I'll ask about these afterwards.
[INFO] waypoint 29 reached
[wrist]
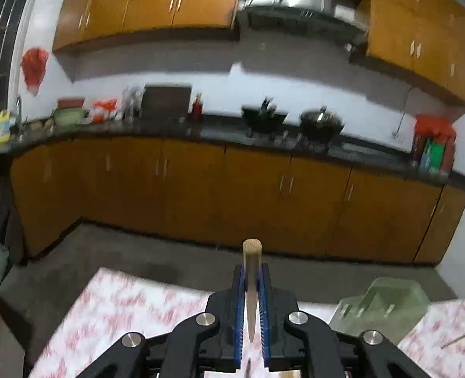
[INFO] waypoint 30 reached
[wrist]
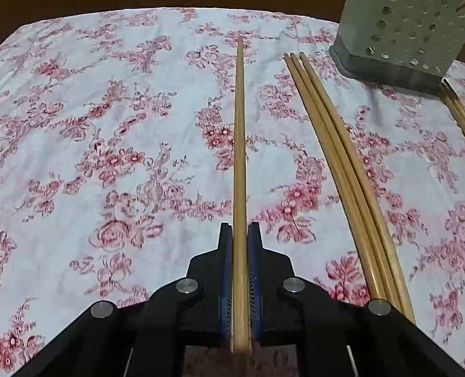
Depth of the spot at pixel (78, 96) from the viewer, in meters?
0.2m
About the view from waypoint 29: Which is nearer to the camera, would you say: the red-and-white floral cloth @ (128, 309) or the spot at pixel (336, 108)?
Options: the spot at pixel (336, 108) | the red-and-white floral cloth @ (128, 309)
the red-and-white floral cloth @ (128, 309)
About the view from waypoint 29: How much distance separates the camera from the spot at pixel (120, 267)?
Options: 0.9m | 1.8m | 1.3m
1.3m
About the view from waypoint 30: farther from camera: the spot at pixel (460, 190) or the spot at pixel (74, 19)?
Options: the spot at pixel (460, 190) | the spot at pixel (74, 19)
the spot at pixel (74, 19)
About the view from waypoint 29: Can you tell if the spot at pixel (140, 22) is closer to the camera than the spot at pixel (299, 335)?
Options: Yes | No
No
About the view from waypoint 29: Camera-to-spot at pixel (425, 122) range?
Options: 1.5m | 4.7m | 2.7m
1.5m
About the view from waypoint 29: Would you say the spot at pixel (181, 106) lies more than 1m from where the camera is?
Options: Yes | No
Yes
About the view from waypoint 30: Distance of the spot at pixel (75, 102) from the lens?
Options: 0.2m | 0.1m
0.2m
